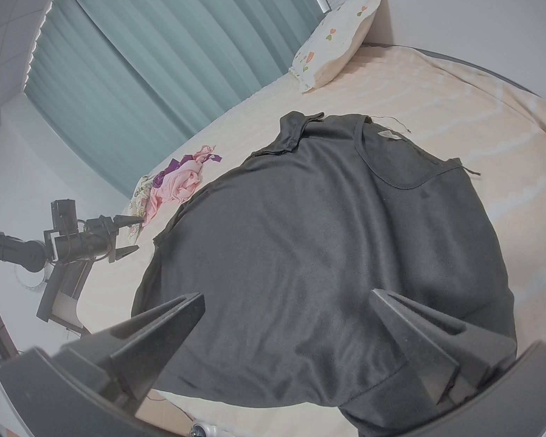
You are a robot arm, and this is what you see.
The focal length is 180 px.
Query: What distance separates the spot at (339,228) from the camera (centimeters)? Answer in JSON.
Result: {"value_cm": 19.6}
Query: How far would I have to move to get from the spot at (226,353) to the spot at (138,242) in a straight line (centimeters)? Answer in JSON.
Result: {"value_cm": 62.4}
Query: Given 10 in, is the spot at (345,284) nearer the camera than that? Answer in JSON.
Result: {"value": true}
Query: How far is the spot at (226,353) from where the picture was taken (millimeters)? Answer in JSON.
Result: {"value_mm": 183}
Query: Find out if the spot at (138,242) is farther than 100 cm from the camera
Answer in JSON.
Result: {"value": false}
